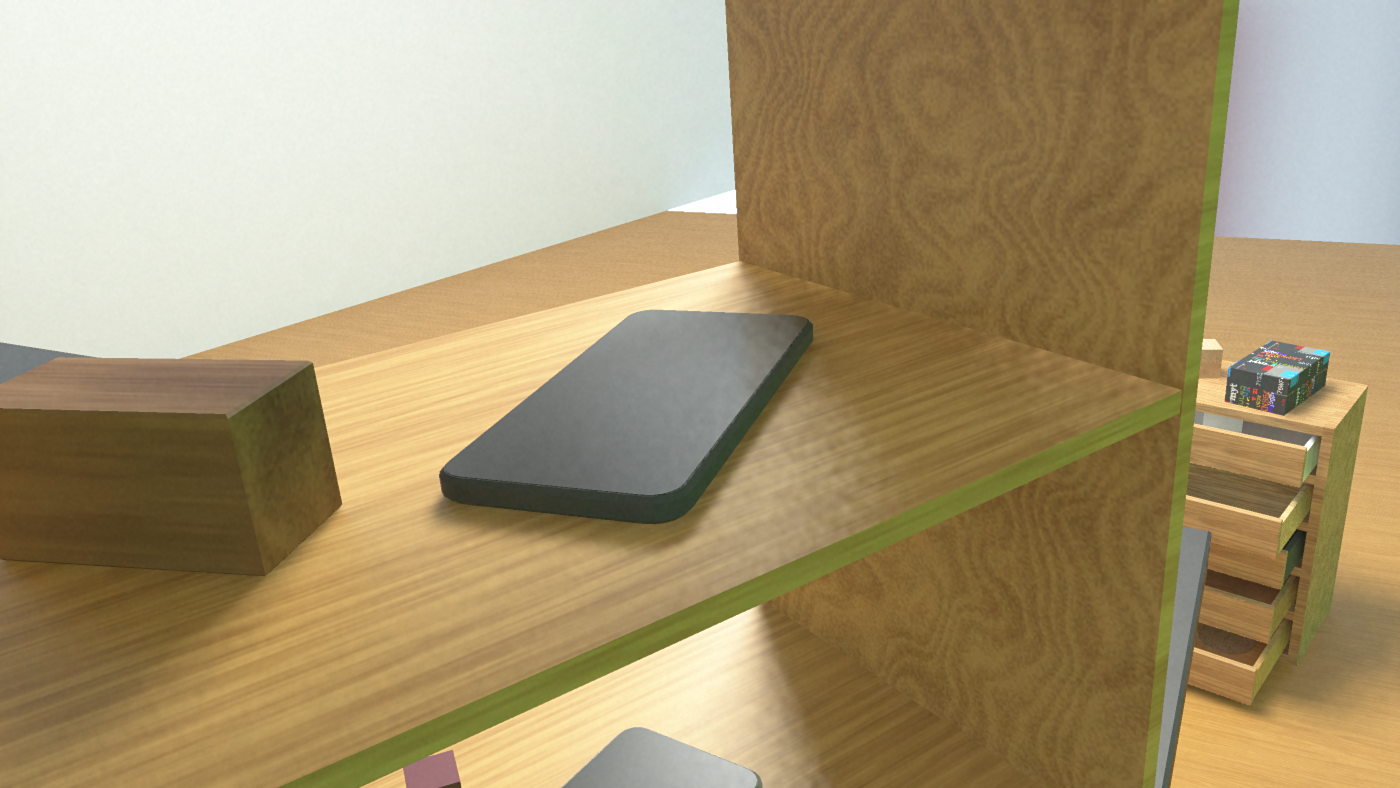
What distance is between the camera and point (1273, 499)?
1809 millimetres

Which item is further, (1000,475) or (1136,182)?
(1136,182)

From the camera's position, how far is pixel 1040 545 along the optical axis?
409 millimetres

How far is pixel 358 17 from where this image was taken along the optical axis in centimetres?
398.7

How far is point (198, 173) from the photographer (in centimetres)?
366.8

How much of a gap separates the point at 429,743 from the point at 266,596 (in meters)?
0.07

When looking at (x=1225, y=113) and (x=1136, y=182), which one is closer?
(x=1225, y=113)

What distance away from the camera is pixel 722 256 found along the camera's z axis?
452.2 cm

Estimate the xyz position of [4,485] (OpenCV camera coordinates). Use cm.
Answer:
(-17.5, 2.3, 27.8)

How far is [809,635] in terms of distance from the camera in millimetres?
551

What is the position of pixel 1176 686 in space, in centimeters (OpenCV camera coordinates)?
(21.9, 13.4, 50.8)

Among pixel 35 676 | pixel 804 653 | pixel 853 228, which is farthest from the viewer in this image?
pixel 804 653

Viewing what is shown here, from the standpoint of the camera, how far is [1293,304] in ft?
11.50

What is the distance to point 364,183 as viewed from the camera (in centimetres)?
413.7

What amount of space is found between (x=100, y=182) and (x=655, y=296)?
3553 millimetres

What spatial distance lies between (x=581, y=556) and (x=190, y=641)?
0.294 feet
